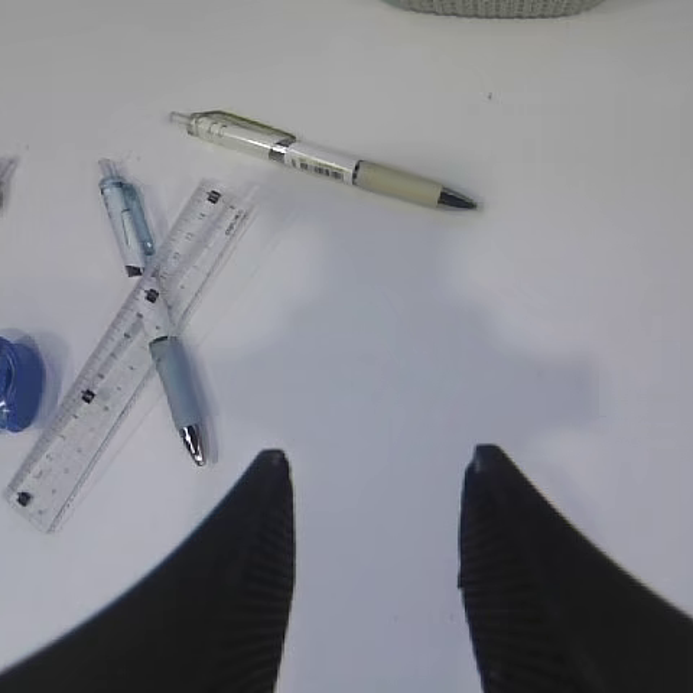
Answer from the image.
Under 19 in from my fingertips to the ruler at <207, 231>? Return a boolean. True
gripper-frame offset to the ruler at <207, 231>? Left 2.7 in, down 0.9 in, forward 8.2 in
